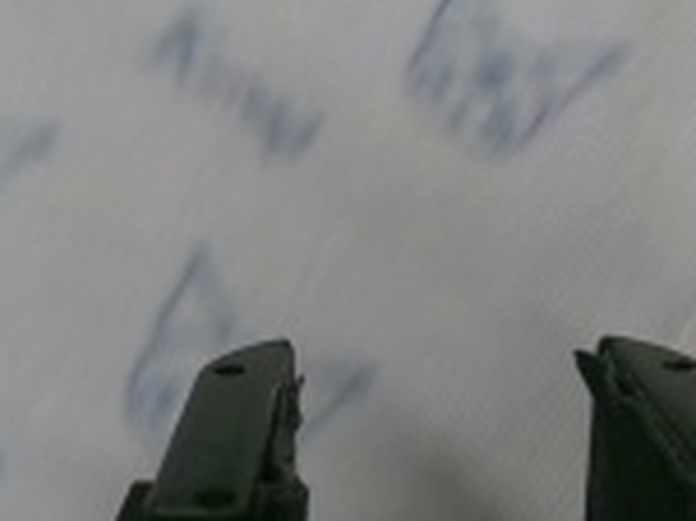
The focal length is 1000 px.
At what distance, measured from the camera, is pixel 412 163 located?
0.501 feet

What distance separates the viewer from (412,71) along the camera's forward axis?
0.515 feet

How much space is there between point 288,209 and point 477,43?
39mm

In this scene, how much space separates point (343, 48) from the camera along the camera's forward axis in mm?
158

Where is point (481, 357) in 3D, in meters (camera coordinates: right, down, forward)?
(0.019, 0.014, 0.141)

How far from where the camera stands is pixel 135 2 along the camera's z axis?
0.528 feet

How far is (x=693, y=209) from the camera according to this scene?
0.15 metres

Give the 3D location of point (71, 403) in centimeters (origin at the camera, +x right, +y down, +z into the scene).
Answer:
(-3.8, 2.0, 13.8)

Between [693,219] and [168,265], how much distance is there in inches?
3.06

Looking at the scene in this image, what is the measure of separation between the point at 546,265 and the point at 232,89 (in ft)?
0.18

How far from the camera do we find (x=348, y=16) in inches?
6.30

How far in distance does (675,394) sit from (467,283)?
62mm

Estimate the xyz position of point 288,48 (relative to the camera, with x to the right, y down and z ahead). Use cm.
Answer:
(-0.9, -3.2, 15.9)

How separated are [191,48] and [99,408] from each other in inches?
2.30

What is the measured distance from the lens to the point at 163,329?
0.469 ft

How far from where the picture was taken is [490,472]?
0.441ft

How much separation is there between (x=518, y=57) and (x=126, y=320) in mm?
72

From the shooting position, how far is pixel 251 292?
0.483 feet
